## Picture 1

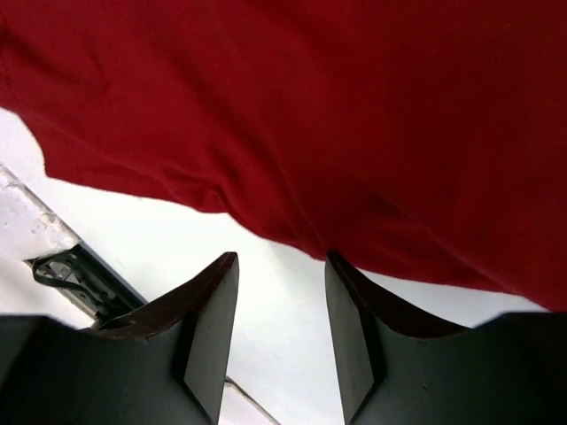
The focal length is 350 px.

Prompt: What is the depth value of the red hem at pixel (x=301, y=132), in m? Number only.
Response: 0.133

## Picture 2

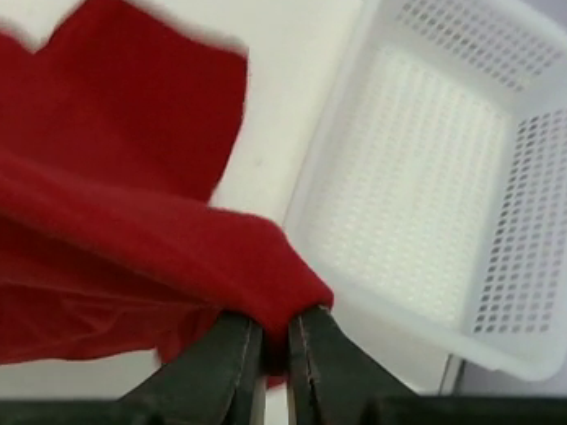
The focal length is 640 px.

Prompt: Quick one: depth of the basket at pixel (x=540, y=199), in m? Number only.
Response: 0.629

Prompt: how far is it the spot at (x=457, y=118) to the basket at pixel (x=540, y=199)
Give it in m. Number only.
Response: 0.125

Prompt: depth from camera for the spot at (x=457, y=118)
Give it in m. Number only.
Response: 0.689

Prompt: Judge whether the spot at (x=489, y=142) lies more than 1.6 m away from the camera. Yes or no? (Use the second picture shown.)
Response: no

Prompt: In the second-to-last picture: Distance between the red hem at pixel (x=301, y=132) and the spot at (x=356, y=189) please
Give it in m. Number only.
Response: 0.032

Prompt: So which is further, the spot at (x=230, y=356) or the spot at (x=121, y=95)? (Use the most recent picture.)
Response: spot at (x=121, y=95)

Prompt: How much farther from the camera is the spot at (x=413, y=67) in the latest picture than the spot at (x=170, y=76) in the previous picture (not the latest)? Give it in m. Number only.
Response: 0.548

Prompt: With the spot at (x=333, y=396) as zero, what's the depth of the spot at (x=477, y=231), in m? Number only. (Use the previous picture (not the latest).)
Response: -0.166

